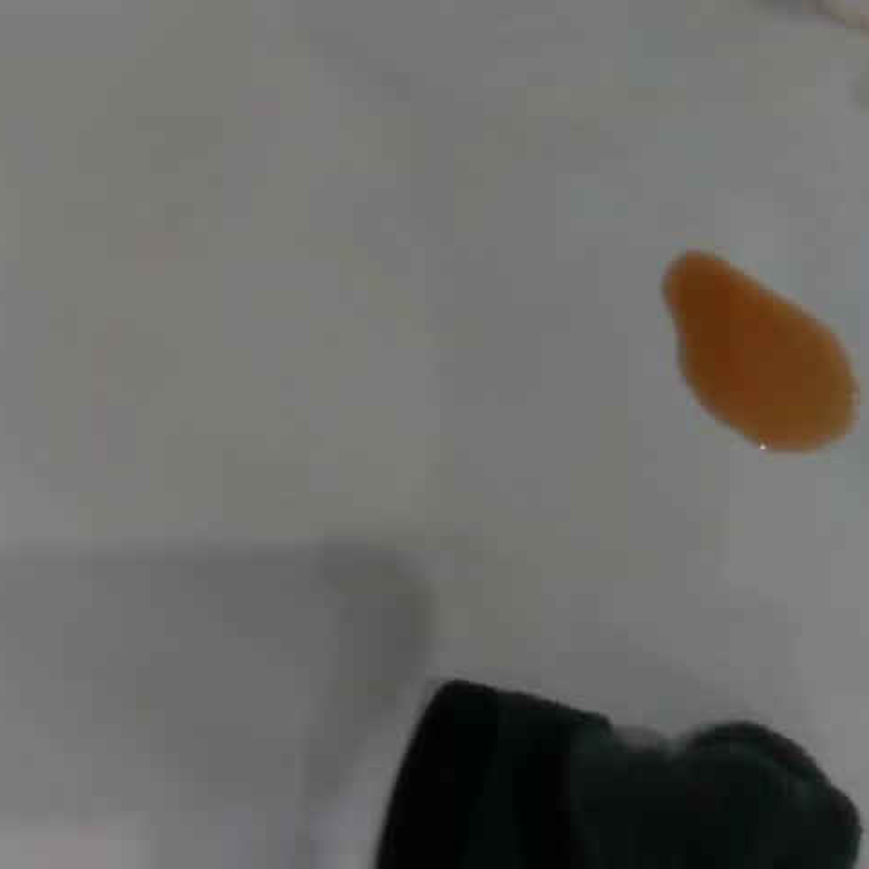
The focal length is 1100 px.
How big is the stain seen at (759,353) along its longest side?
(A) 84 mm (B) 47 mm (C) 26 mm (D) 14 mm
(B)
